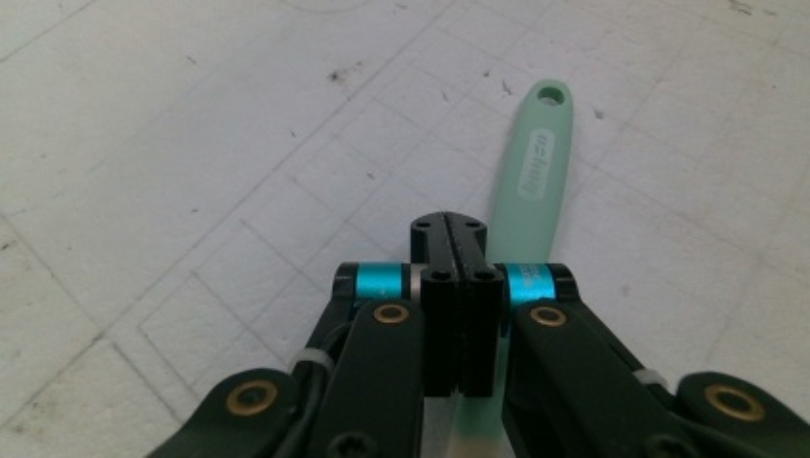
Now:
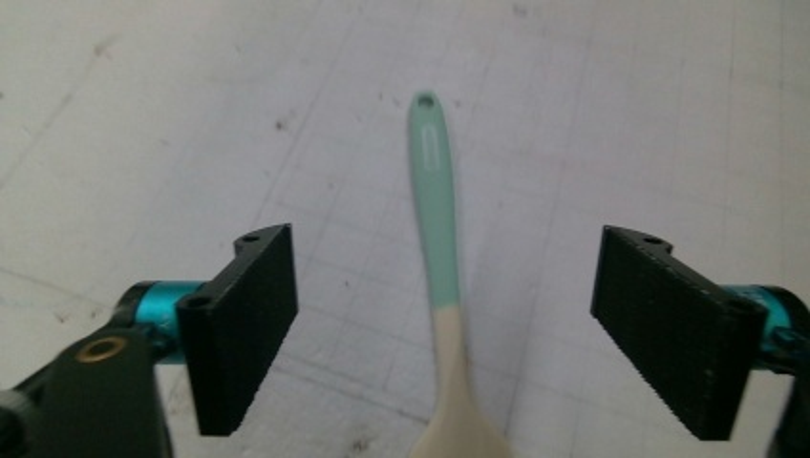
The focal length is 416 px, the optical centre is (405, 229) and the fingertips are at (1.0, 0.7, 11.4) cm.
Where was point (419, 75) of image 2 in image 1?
[552, 60]
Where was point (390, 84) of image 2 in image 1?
[506, 63]
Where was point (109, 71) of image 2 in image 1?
out of view
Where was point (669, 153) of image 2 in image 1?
out of view
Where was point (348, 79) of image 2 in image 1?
[449, 41]
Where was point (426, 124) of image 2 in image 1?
[542, 128]
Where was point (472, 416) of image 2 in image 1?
out of view
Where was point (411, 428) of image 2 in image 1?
out of view
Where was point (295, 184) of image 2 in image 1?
[322, 158]
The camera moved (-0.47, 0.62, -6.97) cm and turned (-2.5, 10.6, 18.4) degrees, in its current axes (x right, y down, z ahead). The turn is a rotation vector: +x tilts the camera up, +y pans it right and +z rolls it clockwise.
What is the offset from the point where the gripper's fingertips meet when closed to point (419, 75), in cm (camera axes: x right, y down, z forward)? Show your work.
Match in image 1: (552, 60)
Lens distortion: small
Corrected for the turn = (552, 60) rotated by (2.5, -10.6, -18.4) degrees = (412, 20)
Disparity in y = 20 − 75 = -55 px
Pixels from centre = 20 − 229 = -209 px
Depth = (focal length × move down − pixels from centre × move ahead) / disparity = (416 × 0.62 − (-209) × (-6.97)) / (-55) = (257.92 − 1456.73) / (-55) = -1198.81 / (-55) = 21.8 cm
Right of the camera = (x − centre x) × depth / focal length = (419 − 405) × 21.8 / 416 = 0.7 cm
Down from the camera = (y − centre y) × depth / focal length = (75 − 229) × 21.8 / 416 = -8.1 cm
Offset = (right, down, depth) − fingertips = (0.7, -8.1, 21.8) − (1.0, 0.7, 11.4) = (-0.3, -8.8, 10.4) cm
Would closing now pinch that exact spot? no
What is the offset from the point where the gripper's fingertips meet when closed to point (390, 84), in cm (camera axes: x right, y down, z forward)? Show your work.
Match in image 1: (506, 63)
Lens distortion: small
Corrected for the turn = (506, 63) rotated by (2.5, -10.6, -18.4) degrees = (370, 33)
Disparity in y = 33 − 84 = -51 px
Pixels from centre = 33 − 229 = -196 px
Depth = (focal length × move down − pixels from centre × move ahead) / disparity = (416 × 0.62 − (-196) × (-6.97)) / (-51) = (257.92 − 1366.12) / (-51) = -1108.2 / (-51) = 21.7 cm
Right of the camera = (x − centre x) × depth / focal length = (390 − 405) × 21.7 / 416 = -0.8 cm
Down from the camera = (y − centre y) × depth / focal length = (84 − 229) × 21.7 / 416 = -7.6 cm
Offset = (right, down, depth) − fingertips = (-0.8, -7.6, 21.7) − (1.0, 0.7, 11.4) = (-1.8, -8.3, 10.3) cm
Would closing now pinch that exact spot? no
